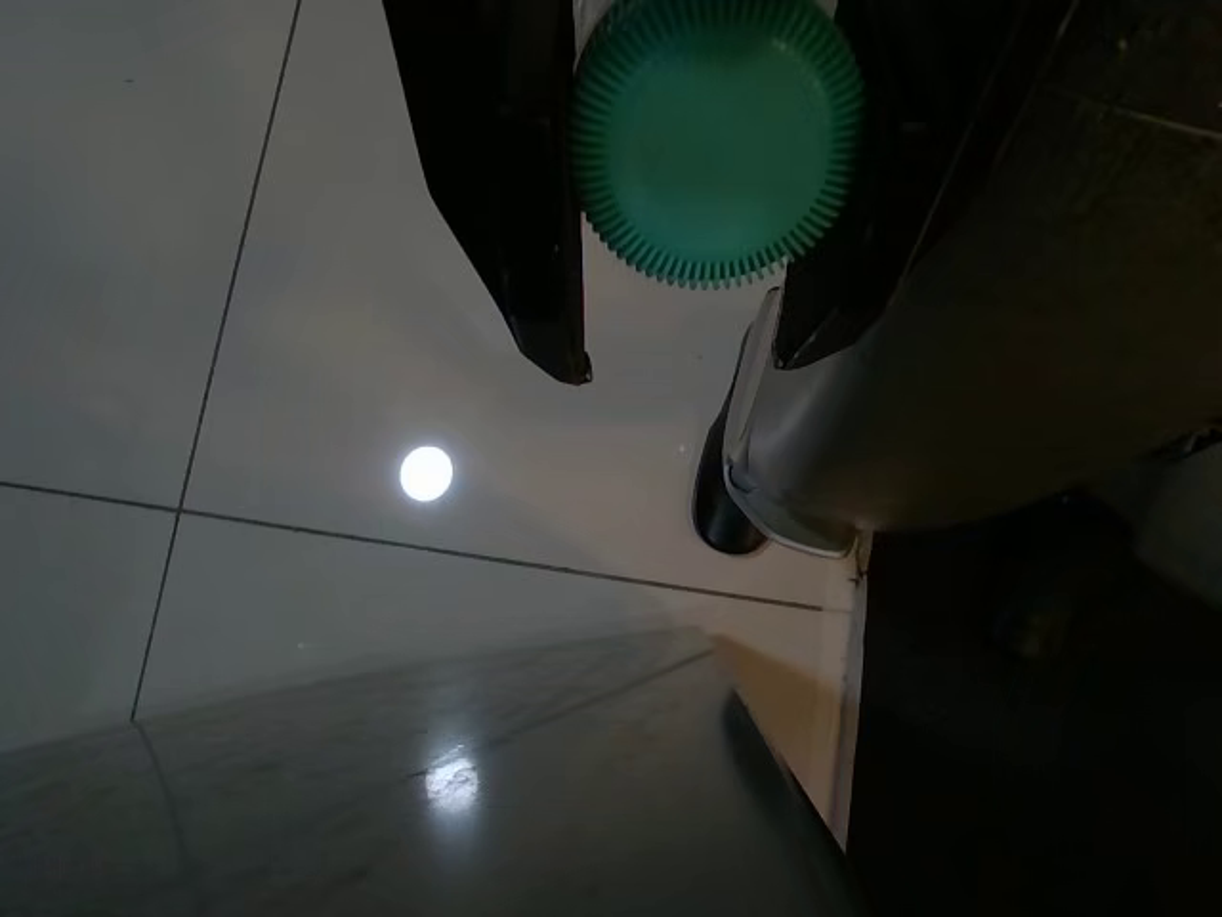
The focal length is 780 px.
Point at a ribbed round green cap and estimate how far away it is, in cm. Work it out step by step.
Position in the image: (715, 113)
Opposite edges: (571, 143), (856, 143)
Apparent size = 856 − 571 = 285 px
Real size ≈ 2.8 cm
Depth = focal length × real size / apparent size = 780 × 2.8 / 285 = 7.7 cm
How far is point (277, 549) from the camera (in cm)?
57.7
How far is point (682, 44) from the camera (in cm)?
7.3
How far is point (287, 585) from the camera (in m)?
0.576
